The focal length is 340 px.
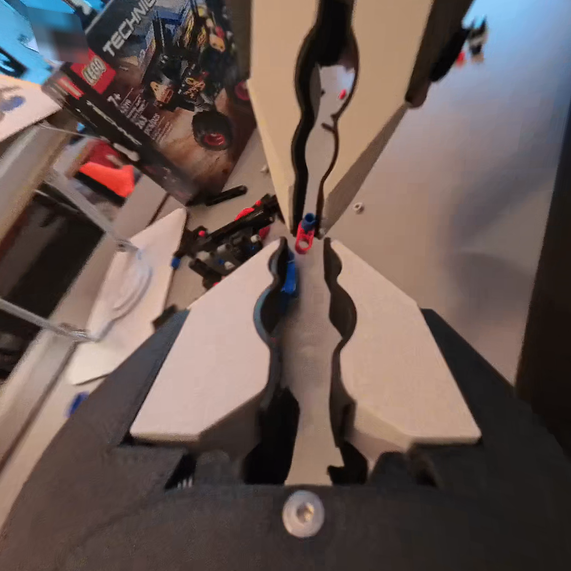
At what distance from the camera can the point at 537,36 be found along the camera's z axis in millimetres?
237

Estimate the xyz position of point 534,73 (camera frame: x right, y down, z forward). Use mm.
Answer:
(177, -150, 225)

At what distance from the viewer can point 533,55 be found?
23.2 centimetres

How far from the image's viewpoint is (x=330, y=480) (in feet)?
0.628

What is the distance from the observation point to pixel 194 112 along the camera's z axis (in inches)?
15.83

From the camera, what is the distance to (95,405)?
0.072 m

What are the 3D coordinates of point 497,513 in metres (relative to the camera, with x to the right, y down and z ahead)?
(0.033, 0.035, 0.051)

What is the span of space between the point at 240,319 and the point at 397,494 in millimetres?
55

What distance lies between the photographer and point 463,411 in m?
0.066

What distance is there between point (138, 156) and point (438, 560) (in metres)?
0.438

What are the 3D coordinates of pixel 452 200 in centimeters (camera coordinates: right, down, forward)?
(11.5, -5.8, 22.2)

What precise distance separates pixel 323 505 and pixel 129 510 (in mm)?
29

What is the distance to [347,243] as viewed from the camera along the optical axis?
0.264 meters

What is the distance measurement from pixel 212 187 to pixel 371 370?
0.399m

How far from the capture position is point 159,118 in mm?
376

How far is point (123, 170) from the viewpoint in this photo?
3302 millimetres
